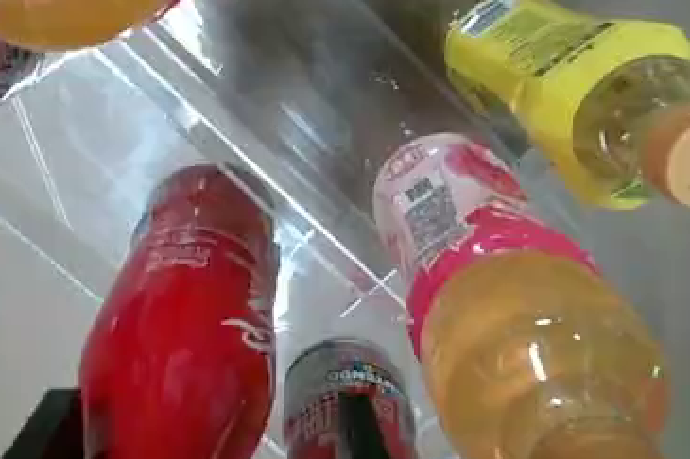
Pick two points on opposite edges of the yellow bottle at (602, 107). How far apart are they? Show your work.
Actual span ~ 6.0 cm
Opposite edges: (554, 162), (674, 27)
Span in the image = sqrt((674 - 554)**2 + (162 - 27)**2) = 181 px
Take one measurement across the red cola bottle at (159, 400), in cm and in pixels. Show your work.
Actual span ~ 4.2 cm
Opposite edges: (81, 390), (266, 414)
Span in the image = sqrt((266 - 81)**2 + (414 - 390)**2) = 187 px
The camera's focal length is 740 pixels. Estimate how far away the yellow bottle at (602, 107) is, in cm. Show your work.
Distance = focal length * actual span / span in the image = 740 * 6.0 / 181 = 24.5 cm
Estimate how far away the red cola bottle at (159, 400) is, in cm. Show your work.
Distance = focal length * actual span / span in the image = 740 * 4.2 / 187 = 16.6 cm
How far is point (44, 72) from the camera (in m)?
0.283
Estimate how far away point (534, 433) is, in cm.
17.9
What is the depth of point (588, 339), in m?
0.197
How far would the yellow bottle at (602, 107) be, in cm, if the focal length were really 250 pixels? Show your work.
Distance = focal length * actual span / span in the image = 250 * 6.0 / 181 = 8.3 cm
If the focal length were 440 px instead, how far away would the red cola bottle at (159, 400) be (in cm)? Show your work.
Distance = focal length * actual span / span in the image = 440 * 4.2 / 187 = 9.9 cm
